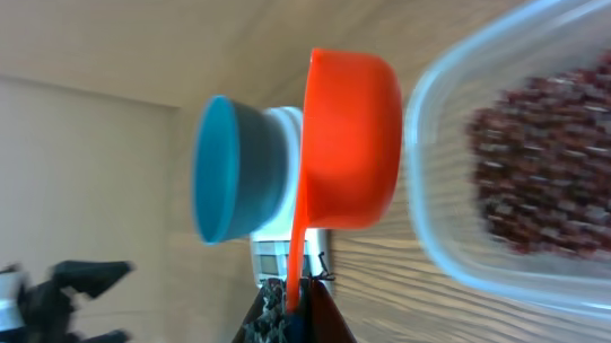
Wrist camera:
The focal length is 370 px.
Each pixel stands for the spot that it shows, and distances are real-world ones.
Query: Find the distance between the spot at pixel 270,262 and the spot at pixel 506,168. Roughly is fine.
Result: 32 cm.
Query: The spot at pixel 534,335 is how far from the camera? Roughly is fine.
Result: 21 cm.
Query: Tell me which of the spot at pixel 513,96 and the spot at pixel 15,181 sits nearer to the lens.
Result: The spot at pixel 513,96.
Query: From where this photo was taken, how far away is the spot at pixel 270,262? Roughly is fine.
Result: 45 cm.
